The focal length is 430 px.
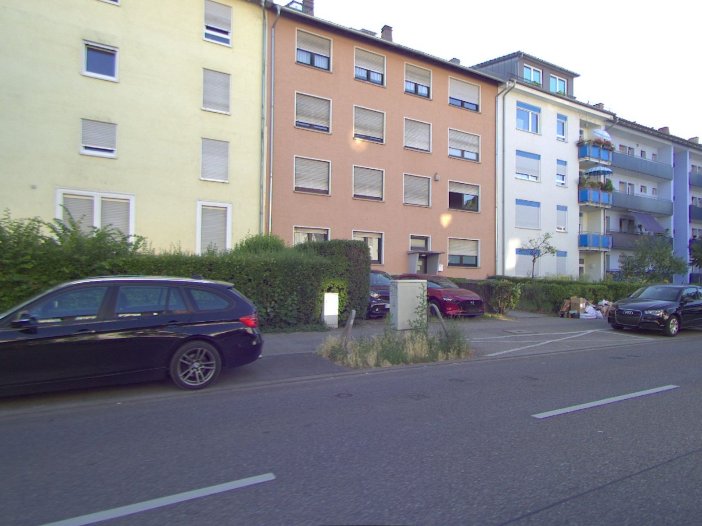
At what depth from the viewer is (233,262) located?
1039cm

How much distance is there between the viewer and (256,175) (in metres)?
18.3

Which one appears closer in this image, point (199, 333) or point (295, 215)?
point (199, 333)

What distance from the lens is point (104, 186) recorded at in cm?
1580

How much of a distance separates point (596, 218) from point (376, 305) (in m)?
23.6

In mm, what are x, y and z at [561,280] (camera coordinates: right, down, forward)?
(9927, 793, 19892)

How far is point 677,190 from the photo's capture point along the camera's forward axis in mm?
35342

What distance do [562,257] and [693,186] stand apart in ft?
66.4

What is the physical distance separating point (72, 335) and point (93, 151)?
42.3 feet

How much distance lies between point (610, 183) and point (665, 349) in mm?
28095

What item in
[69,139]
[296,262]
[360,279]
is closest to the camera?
[296,262]

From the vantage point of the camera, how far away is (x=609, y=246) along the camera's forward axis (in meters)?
31.9

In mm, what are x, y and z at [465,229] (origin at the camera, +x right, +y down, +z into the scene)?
(6346, -1822, 23708)

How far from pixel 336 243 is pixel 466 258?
14284mm

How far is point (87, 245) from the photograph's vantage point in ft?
29.6

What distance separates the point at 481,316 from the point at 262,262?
7.51m

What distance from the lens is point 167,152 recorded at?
1681 cm

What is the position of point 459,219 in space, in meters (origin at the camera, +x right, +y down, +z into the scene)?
(6.00, -2.28, 23.60)

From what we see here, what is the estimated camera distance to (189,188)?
1710 cm

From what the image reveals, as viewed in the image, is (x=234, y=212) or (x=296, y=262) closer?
(x=296, y=262)

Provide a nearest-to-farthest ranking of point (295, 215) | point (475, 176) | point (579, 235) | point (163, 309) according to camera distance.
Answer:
point (163, 309) → point (295, 215) → point (475, 176) → point (579, 235)

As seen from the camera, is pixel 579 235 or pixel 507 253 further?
pixel 579 235

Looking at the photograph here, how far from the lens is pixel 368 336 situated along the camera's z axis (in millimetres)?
8527
